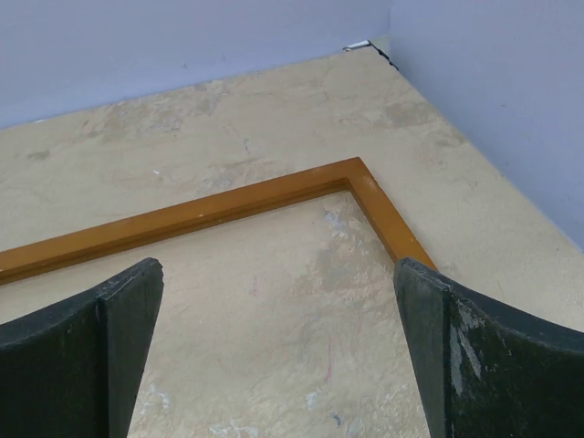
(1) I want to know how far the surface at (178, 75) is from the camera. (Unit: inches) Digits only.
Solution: 19.0
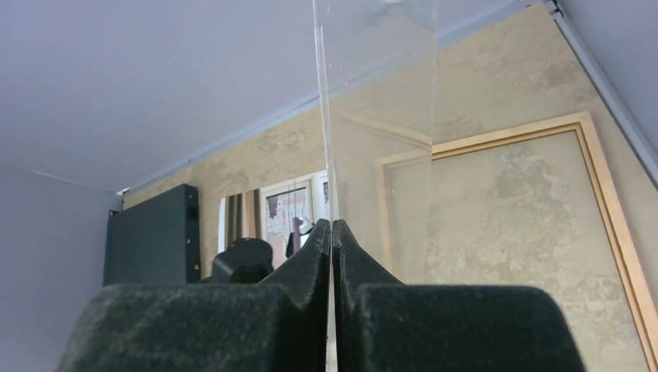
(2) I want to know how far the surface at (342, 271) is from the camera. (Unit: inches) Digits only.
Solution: 3.4
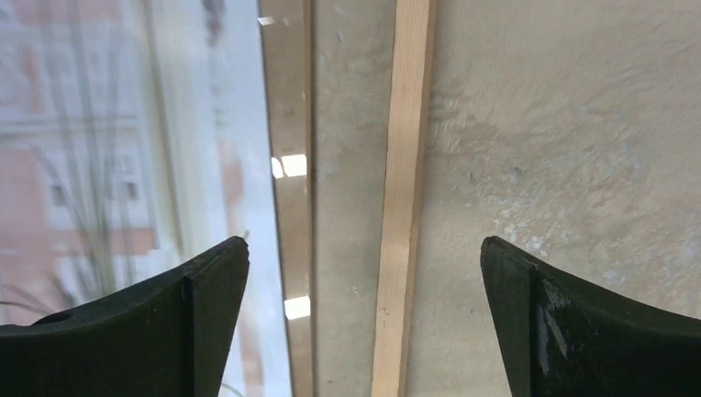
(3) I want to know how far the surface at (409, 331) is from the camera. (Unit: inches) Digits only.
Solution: 8.9
